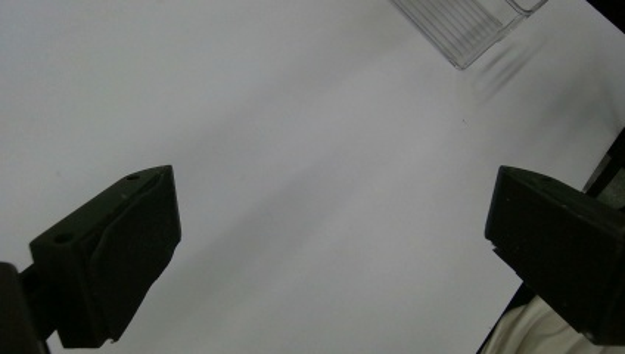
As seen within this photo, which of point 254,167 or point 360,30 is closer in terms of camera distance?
point 254,167

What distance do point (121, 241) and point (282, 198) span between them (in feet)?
0.53

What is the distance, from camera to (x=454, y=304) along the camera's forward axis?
23.1 cm

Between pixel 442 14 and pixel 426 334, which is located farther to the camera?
pixel 442 14

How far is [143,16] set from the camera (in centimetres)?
24.4

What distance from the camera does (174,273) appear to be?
194mm

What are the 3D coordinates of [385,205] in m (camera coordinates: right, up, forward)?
(0.055, -0.022, 0.242)

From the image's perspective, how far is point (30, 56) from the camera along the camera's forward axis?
214mm

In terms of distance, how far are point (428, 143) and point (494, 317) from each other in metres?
0.14

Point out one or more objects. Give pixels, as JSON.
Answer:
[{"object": "clear tray", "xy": [470, 28]}]

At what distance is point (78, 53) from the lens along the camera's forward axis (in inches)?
8.76

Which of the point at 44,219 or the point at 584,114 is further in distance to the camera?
the point at 584,114

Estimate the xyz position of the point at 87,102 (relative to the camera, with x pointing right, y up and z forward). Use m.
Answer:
(-0.151, 0.050, 0.213)

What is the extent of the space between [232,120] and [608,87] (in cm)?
41.1

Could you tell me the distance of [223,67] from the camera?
0.809ft

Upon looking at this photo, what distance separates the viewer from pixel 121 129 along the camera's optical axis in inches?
8.40

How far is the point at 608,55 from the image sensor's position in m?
0.37

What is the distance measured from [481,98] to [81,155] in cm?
32.9
